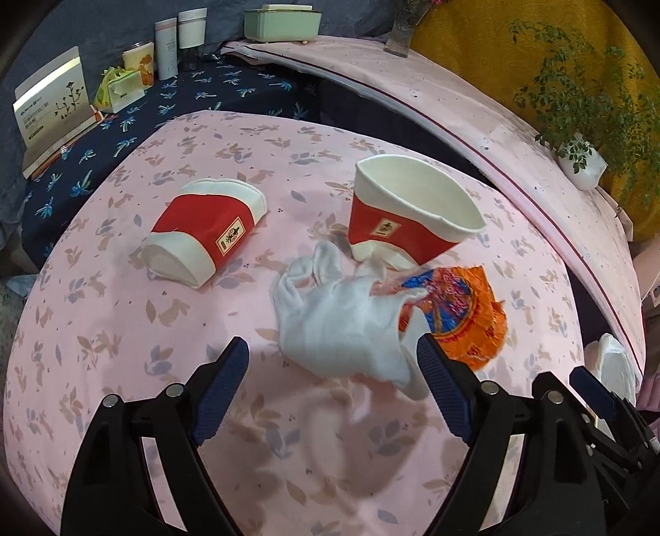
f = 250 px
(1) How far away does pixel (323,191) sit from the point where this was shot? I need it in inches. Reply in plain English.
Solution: About 9.4 inches.
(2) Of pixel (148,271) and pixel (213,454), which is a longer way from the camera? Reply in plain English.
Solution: Pixel (148,271).
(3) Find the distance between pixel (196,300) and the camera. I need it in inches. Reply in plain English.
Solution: The camera is 6.6 inches from pixel (196,300).
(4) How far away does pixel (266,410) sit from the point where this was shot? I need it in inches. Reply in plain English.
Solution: Estimated at 5.4 inches.
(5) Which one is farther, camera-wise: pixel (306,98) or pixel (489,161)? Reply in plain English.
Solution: Pixel (306,98) is deeper.
